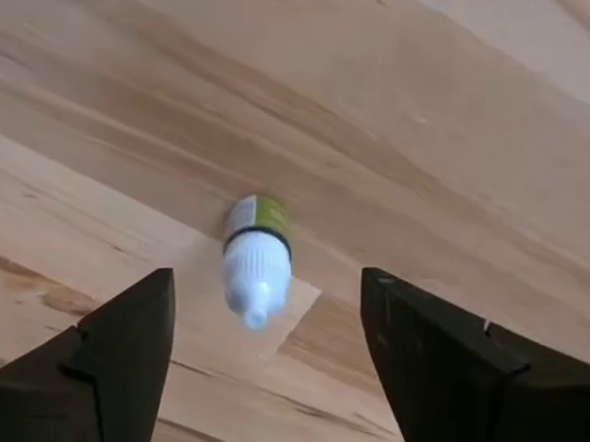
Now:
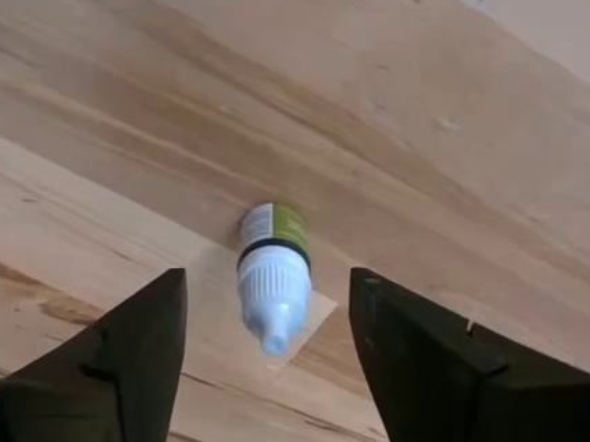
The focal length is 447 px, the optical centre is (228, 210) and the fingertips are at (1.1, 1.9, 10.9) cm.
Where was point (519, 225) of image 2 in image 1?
[488, 213]
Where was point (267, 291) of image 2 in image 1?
[249, 275]
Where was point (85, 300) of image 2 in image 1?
[82, 291]
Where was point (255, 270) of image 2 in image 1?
[237, 255]
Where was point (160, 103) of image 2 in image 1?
[151, 102]
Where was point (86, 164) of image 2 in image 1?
[83, 161]
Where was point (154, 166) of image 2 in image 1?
[145, 161]
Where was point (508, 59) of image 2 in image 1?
[468, 55]
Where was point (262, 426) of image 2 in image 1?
[252, 413]
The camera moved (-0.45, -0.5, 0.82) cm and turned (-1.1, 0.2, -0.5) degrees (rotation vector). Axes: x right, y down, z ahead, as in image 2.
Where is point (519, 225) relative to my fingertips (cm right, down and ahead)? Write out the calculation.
In image 1: (488, 213)
Lens distortion: small
Corrected for the turn = (488, 213) rotated by (1.1, -0.2, 0.5) degrees = (486, 207)
Disparity in x = 486 − 519 = -33 px
Pixels from centre = 486 − 228 = 258 px
Depth = (focal length × move right − pixels from centre × move ahead) ÷ disparity = (447 × (-0.45) − 258 × 0.82) ÷ (-33) = (-201.15 − 211.56) ÷ (-33) = -412.71 ÷ (-33) = 12.5 cm
Right of the camera = (x − centre x) × depth ÷ focal length = (519 − 228) × 12.5 ÷ 447 = 8.1 cm
Down from the camera = (y − centre y) × depth ÷ focal length = (225 − 210) × 12.5 ÷ 447 = 0.4 cm
Offset = (right, down, depth) − fingertips = (8.1, 0.4, 12.5) − (1.1, 1.9, 10.9) = (7.0, -1.5, 1.6) cm
Between the fingers? no
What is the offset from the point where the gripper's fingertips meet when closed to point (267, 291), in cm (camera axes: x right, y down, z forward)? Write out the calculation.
In image 1: (249, 275)
Lens distortion: small
Corrected for the turn = (249, 275) rotated by (1.1, -0.2, 0.5) degrees = (247, 266)
Disparity in y = 266 − 291 = -25 px
Pixels from centre = 266 − 210 = 56 px
Depth = (focal length × move down − pixels from centre × move ahead) ÷ disparity = (447 × (-0.5) − 56 × 0.82) ÷ (-25) = (-223.5 − 45.92) ÷ (-25) = -269.42 ÷ (-25) = 10.8 cm
Right of the camera = (x − centre x) × depth ÷ focal length = (267 − 228) × 10.8 ÷ 447 = 0.9 cm
Down from the camera = (y − centre y) × depth ÷ focal length = (291 − 210) × 10.8 ÷ 447 = 2.0 cm
Offset = (right, down, depth) − fingertips = (0.9, 2.0, 10.8) − (1.1, 1.9, 10.9) = (-0.2, 0.1, -0.1) cm
Between the fingers? yes
